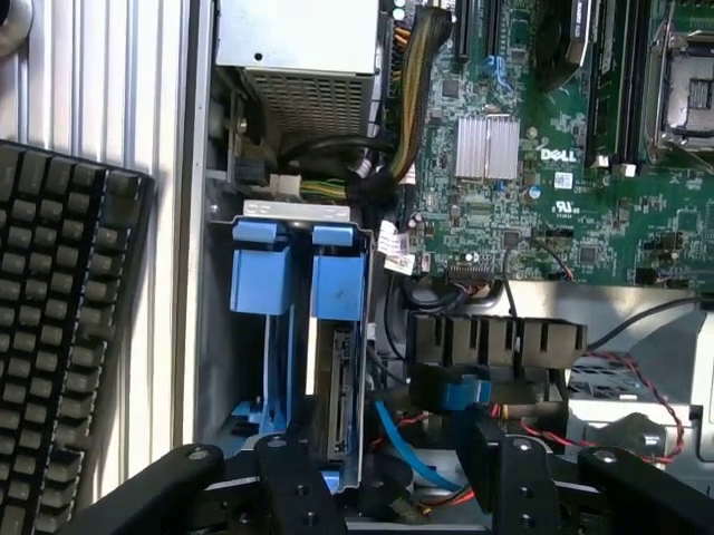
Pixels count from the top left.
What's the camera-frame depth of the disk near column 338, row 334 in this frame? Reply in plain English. The disk near column 338, row 334 sits about 194 millimetres away.
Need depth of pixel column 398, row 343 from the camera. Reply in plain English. That's 327 millimetres.
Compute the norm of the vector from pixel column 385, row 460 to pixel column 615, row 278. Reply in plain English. ~228 millimetres
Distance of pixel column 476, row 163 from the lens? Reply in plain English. It's about 311 millimetres away.
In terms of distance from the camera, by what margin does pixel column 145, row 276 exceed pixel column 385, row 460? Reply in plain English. That's about 126 millimetres.
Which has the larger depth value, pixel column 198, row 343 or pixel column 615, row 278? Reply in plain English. Pixel column 615, row 278 lies farther out.
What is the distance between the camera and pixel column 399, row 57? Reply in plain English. Around 288 millimetres.
